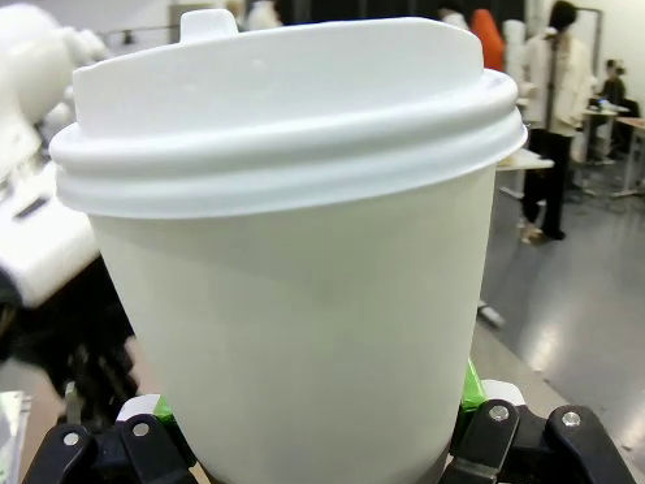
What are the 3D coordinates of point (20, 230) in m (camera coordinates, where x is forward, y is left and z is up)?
(0.175, 0.130, 0.004)

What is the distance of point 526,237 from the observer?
3.415 meters

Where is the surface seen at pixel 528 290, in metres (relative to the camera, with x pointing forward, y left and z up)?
(2.754, -1.282, -0.308)

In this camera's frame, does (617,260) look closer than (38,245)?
No

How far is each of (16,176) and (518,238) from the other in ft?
11.946

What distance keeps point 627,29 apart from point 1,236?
7.193 metres

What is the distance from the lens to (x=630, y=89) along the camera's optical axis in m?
5.273

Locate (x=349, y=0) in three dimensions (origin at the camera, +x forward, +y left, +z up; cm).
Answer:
(590.9, -37.8, 329.5)

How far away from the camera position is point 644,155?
177.45 inches

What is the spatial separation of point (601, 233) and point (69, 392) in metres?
4.132

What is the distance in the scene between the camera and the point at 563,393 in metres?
1.899

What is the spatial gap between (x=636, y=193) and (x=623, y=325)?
2.920 m

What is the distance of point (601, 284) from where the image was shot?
2.788 metres

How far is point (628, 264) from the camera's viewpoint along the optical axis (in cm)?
303.2

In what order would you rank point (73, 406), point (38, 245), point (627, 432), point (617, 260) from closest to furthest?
1. point (38, 245)
2. point (73, 406)
3. point (627, 432)
4. point (617, 260)

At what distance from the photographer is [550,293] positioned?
8.928 feet

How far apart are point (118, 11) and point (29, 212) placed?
20.754 feet

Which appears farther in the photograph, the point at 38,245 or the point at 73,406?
the point at 73,406

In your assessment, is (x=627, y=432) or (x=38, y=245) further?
(x=627, y=432)

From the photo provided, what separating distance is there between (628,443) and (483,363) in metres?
0.781

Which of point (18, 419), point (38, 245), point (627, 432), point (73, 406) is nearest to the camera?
point (38, 245)

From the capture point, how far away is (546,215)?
3349mm

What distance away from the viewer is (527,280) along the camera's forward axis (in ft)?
9.379
